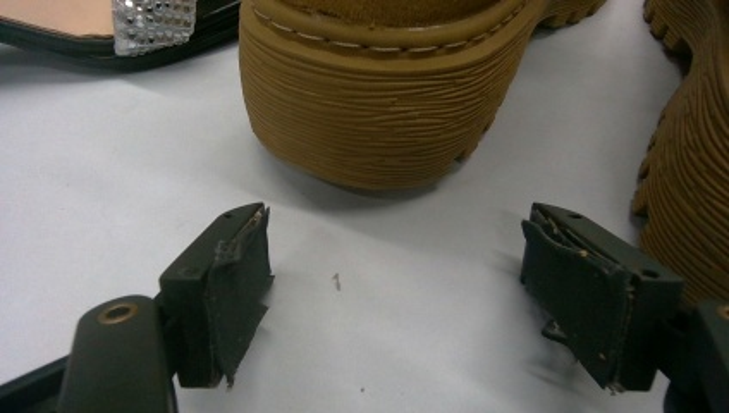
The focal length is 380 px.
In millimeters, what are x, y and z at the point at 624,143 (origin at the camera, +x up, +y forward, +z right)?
(23, 140, 99)

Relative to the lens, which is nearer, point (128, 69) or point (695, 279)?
point (695, 279)

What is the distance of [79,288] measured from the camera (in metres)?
0.105

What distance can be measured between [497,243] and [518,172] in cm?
3.2

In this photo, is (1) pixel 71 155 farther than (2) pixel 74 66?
No

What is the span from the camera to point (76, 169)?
13.4 cm

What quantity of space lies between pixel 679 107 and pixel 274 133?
12.8 cm

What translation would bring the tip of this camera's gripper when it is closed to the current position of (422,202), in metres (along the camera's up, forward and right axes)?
(0.008, 0.012, 0.010)

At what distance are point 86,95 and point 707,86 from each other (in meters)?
0.226

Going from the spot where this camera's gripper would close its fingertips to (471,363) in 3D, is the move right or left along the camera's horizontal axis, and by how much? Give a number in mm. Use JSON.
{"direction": "right", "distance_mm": 18}

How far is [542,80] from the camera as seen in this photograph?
0.540 feet

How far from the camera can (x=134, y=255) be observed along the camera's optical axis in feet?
0.366

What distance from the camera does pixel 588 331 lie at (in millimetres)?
70

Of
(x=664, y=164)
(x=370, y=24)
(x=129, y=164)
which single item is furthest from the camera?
(x=129, y=164)

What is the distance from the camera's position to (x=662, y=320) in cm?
6.2

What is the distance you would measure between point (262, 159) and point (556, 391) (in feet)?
0.373

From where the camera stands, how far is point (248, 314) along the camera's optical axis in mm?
78

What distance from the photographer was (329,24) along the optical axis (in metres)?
0.088

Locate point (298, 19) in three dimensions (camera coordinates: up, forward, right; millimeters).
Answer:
(45, 90, -16)

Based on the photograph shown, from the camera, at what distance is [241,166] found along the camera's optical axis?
0.440ft

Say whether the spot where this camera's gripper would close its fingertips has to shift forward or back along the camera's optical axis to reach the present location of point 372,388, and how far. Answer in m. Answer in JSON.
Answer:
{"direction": "back", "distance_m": 0.023}

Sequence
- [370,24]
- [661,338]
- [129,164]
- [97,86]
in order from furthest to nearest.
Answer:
[97,86], [129,164], [370,24], [661,338]

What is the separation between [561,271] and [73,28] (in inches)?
8.57

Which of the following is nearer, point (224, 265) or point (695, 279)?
point (224, 265)

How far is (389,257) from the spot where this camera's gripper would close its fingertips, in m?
0.009

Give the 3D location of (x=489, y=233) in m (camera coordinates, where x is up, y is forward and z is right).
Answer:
(-0.009, 0.117, 0.039)

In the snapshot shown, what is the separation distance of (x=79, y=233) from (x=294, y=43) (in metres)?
0.090
